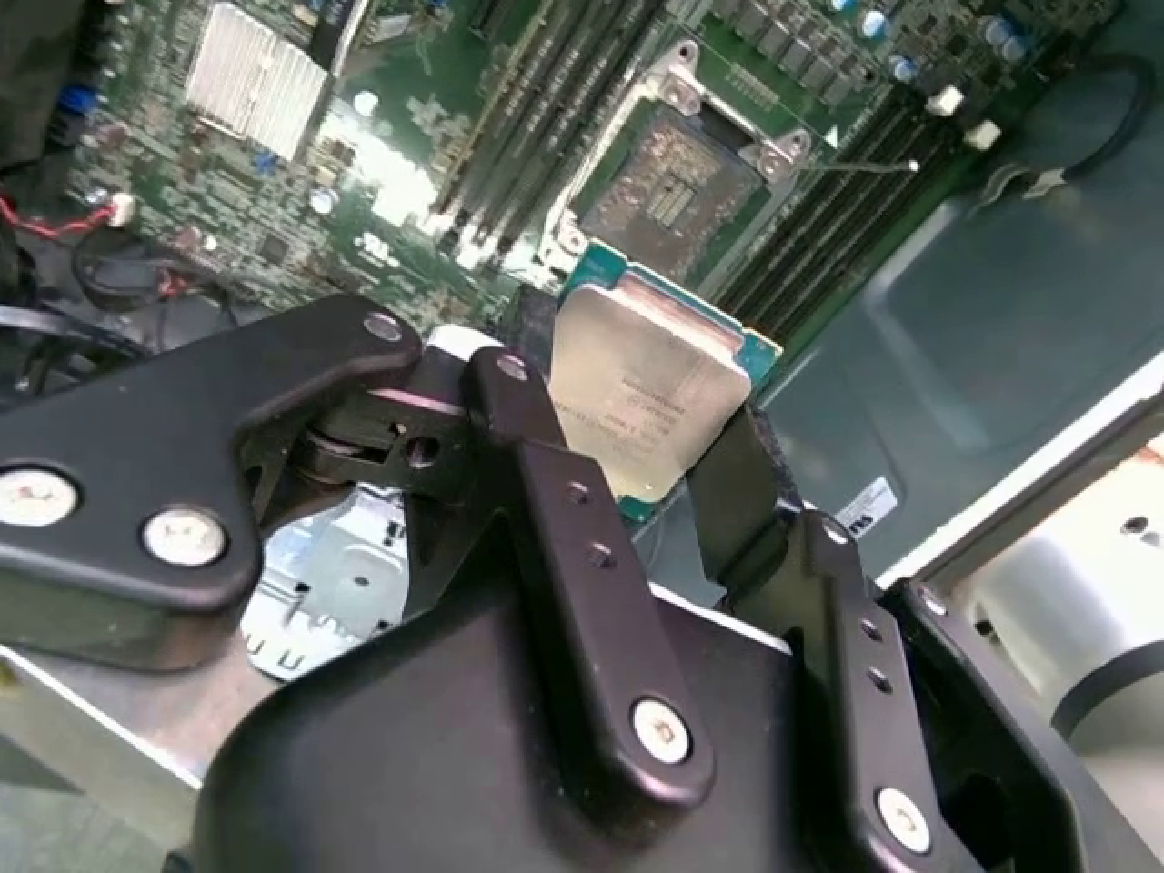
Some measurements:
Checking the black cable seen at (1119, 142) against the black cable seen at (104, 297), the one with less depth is the black cable seen at (1119, 142).
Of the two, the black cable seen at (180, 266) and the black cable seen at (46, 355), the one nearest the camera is the black cable seen at (46, 355).
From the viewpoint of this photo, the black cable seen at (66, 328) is 254 millimeters away.
